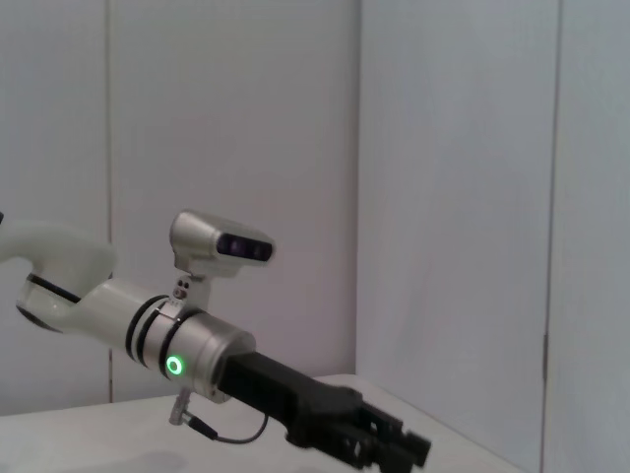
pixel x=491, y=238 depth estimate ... 67cm.
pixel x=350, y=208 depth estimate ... 93cm.
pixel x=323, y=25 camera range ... 88cm.
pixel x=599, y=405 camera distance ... 55cm.
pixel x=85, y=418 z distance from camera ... 75cm.
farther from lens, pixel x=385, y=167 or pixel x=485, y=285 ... Pixel x=385, y=167.
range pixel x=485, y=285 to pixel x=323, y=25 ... 46cm.
